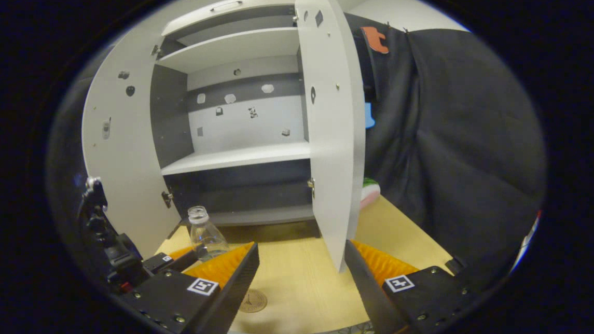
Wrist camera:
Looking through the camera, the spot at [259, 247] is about 53 cm away.
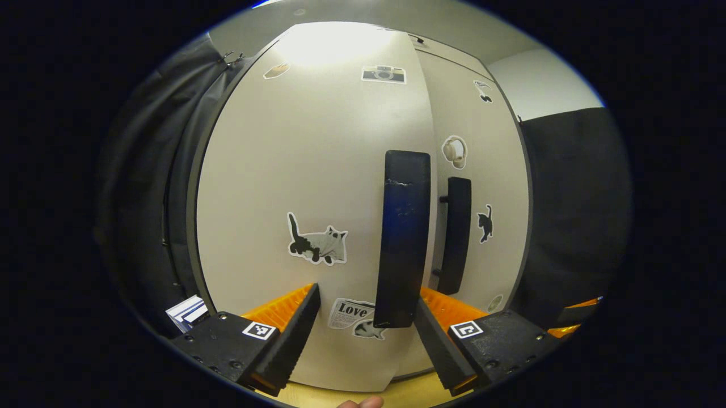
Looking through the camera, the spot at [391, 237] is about 11 cm away.
